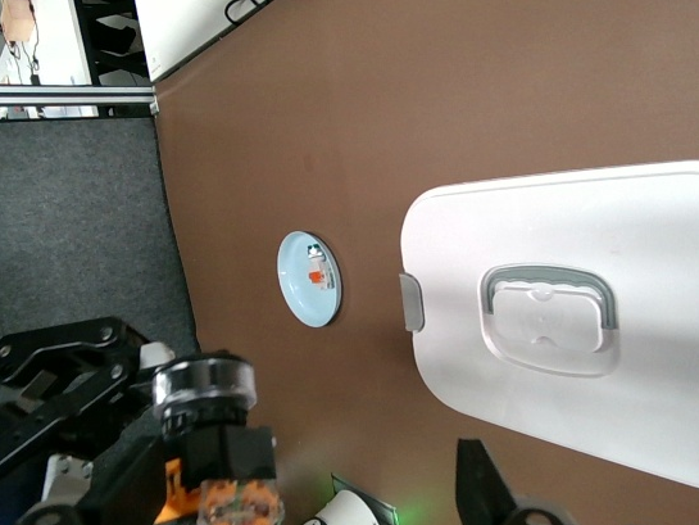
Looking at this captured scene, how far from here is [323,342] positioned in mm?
968

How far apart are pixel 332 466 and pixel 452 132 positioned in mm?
737

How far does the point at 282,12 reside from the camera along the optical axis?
33.74 inches

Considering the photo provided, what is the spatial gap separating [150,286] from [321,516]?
2.706 ft

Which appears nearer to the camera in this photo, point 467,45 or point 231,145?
point 467,45

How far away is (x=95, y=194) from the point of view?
1329 millimetres

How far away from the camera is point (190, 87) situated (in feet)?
3.88

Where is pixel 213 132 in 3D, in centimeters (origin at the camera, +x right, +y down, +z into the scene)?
(-31.1, -29.7, 113.9)

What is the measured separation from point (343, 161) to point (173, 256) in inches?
32.74

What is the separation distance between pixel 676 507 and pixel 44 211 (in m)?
1.40

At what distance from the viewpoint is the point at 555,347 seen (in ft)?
1.38

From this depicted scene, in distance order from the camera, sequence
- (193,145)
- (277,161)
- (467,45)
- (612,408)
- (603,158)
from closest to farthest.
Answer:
(612,408) → (603,158) → (467,45) → (277,161) → (193,145)

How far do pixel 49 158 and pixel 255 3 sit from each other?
717mm

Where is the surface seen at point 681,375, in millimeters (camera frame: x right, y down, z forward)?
(236, 80, 349)

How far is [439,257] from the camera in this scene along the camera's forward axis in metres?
0.50

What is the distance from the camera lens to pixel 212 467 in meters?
0.16

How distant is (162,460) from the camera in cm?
14.5

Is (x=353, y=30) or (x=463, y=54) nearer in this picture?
(x=463, y=54)

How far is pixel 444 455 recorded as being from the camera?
2.540ft

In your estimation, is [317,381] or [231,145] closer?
[317,381]

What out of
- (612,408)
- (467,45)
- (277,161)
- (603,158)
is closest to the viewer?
(612,408)

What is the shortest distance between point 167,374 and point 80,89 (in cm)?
132.0

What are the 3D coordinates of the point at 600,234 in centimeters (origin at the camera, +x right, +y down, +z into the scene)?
(18.9, -2.1, 37.3)
